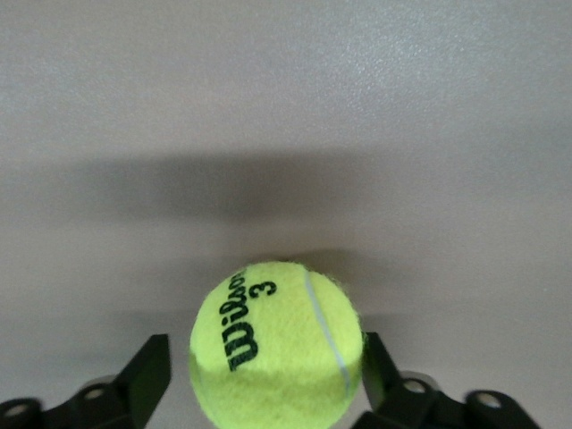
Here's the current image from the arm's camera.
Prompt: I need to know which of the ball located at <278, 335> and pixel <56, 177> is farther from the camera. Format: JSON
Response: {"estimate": "pixel <56, 177>"}

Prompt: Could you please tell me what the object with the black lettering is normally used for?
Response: It is normally used for playing tennis.

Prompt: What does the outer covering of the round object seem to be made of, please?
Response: Fuzzy felt

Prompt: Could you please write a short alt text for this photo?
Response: A yellow-green Wilson tennis ball sits between two black gripper fingers against a plain grey surface.

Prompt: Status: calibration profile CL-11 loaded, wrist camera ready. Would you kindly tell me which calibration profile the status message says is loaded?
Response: CL-11

